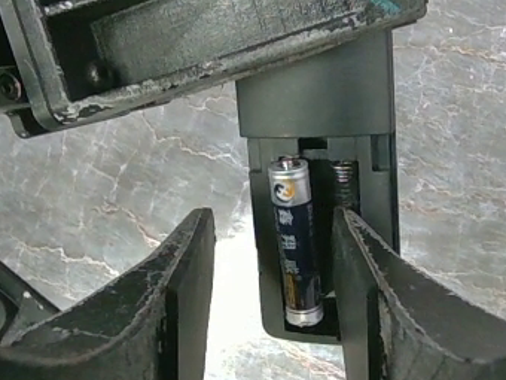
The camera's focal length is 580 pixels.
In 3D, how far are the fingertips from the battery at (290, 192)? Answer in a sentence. The Euclidean distance from the gripper fingertips to the battery at (290, 192) is 1.4 centimetres.
